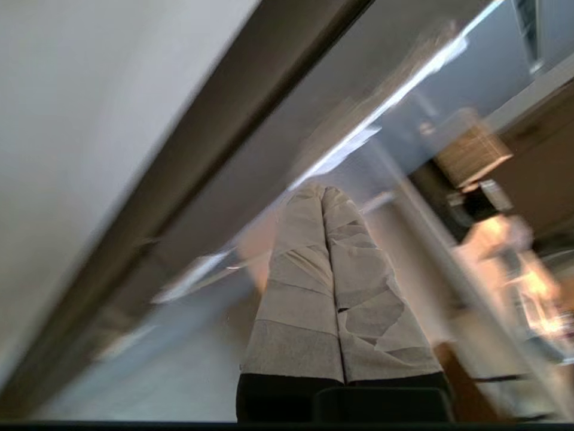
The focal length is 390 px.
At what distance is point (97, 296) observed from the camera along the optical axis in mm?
458

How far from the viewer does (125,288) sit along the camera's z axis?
43.7cm

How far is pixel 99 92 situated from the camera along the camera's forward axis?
0.203m

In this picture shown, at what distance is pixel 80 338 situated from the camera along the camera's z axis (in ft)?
1.710
